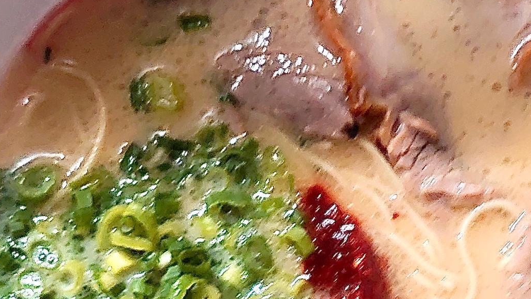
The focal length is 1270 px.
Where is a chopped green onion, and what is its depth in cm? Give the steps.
Position in the image: (128, 228)
Edge pixels: (98, 227), (158, 229)
Size in the image = sqrt((158 - 98)^2 + (229 - 227)^2) = 60 px
True size ≈ 1.1 cm
Depth = focal length * true size / size in the image = 1270 * 1.1 / 60 = 23.3 cm
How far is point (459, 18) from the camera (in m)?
0.24
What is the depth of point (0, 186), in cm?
23.8
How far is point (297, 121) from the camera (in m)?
0.24
